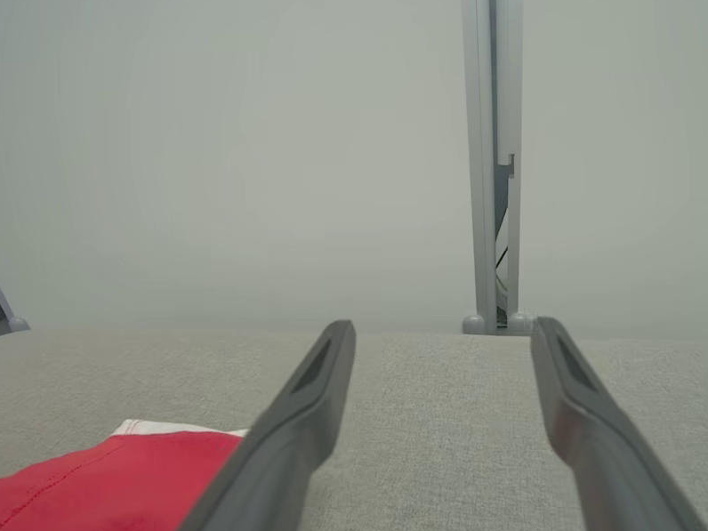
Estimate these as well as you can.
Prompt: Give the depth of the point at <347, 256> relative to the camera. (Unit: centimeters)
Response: Approximately 75.1 cm.

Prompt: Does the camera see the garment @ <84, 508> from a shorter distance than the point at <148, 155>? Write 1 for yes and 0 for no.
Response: 1

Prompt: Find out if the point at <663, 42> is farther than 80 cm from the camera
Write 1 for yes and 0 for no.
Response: 0

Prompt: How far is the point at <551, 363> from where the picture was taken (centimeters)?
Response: Approximately 8.3 cm.

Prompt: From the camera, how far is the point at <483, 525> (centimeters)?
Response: Approximately 22.5 cm.

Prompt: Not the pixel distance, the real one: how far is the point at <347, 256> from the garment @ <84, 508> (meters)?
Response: Approximately 0.550 m.

